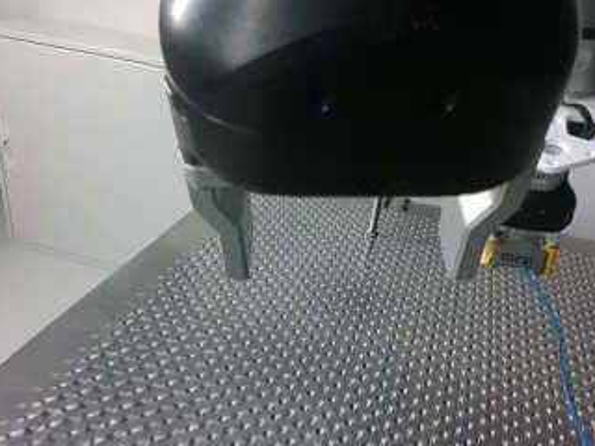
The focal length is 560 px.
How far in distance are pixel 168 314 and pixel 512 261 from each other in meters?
0.34

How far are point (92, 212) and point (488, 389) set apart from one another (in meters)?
1.50

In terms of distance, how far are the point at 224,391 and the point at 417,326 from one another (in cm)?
23.4

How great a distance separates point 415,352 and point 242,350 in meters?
0.18

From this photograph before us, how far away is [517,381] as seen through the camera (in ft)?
1.82

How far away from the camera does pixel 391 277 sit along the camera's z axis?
705 mm

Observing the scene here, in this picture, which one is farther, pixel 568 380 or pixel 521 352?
pixel 521 352

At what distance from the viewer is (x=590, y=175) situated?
122.0 centimetres

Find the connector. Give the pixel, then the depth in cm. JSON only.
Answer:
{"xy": [519, 255], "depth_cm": 51.2}

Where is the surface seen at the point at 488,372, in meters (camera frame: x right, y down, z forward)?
(0.191, 0.150, 0.562)

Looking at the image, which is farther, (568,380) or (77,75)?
(77,75)

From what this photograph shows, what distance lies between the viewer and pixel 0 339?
1548 millimetres

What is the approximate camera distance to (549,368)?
58.0 cm

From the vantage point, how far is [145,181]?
65.53 inches

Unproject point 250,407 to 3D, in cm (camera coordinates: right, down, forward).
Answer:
(-4.1, 16.0, 48.4)

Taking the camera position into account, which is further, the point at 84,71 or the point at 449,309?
the point at 84,71

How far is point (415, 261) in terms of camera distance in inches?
29.60

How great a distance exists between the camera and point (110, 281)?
62.9 centimetres
